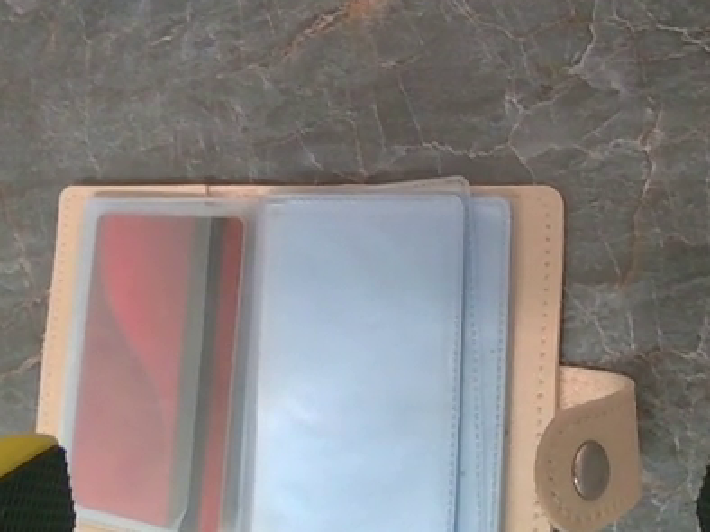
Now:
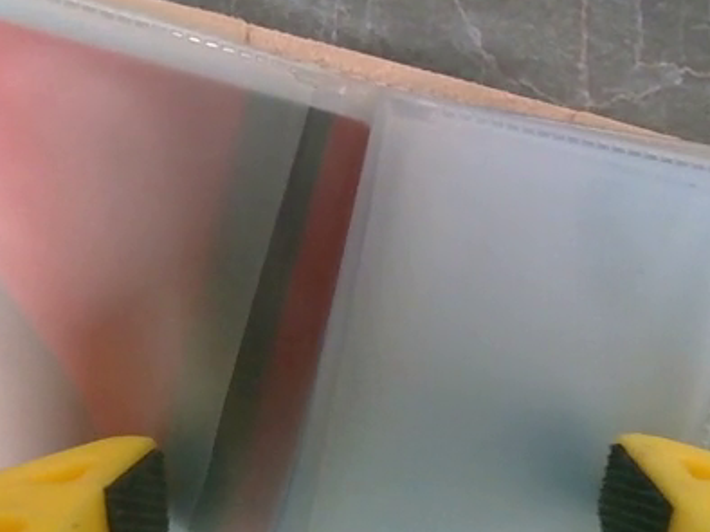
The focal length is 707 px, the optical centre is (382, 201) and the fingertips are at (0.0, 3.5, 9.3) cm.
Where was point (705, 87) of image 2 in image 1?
[417, 153]
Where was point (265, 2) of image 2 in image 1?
[228, 165]
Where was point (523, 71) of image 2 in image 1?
[334, 167]
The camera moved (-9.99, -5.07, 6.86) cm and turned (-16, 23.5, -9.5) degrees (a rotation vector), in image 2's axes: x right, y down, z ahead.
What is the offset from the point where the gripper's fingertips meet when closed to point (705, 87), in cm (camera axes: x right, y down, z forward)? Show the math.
In image 1: (417, 153)
Lens distortion: small
Corrected for the turn = (417, 153) rotated by (16, -23.5, 9.5) degrees = (134, -86)
Shift in x = 134 - 705 = -571 px
Pixels from centre = 134 - 382 = -248 px
Depth = (focal length * move right - pixels from centre * move ahead) / shift = (707 * (-9.99) - (-248) * 6.86) / (-571) = (-7062.93 - (-1701.28)) / (-571) = -5361.65 / (-571) = 9.4 cm
Right of the camera = (x - centre x) * depth / focal length = (705 - 382) * 9.4 / 707 = 4.3 cm
Down from the camera = (y - centre y) * depth / focal length = (87 - 201) * 9.4 / 707 = -1.5 cm
From the fingertips = (right, down, depth) - fingertips = (4.3, -1.5, 9.4) - (0.0, 3.5, 9.3) = (4.3, -5.0, 0.1) cm
Between the fingers? no
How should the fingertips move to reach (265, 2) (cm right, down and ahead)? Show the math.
In image 1: (228, 165)
Lens distortion: small
Corrected for the turn = (228, 165) rotated by (16, -23.5, 9.5) degrees = (-123, -136)
Shift in x = -123 - 265 = -388 px
Pixels from centre = -123 - 382 = -505 px
Depth = (focal length * move right - pixels from centre * move ahead) / shift = (707 * (-9.99) - (-505) * 6.86) / (-388) = (-7062.93 - (-3464.3)) / (-388) = -3598.63 / (-388) = 9.3 cm
Right of the camera = (x - centre x) * depth / focal length = (265 - 382) * 9.3 / 707 = -1.5 cm
Down from the camera = (y - centre y) * depth / focal length = (2 - 201) * 9.3 / 707 = -2.6 cm
From the fingertips = (right, down, depth) - fingertips = (-1.5, -2.6, 9.3) - (0.0, 3.5, 9.3) = (-1.5, -6.1, 0.0) cm
Between the fingers? no
